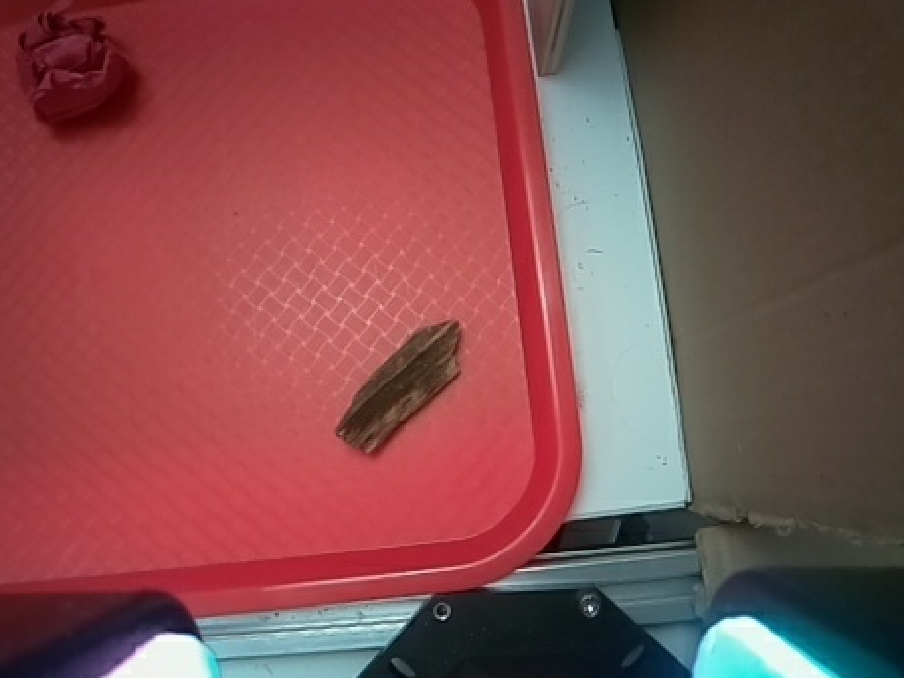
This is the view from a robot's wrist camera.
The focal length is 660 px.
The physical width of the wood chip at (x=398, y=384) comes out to 2.7 centimeters.
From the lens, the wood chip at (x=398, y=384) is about 29.0 centimeters away.
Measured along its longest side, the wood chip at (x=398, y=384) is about 7.2 centimeters.
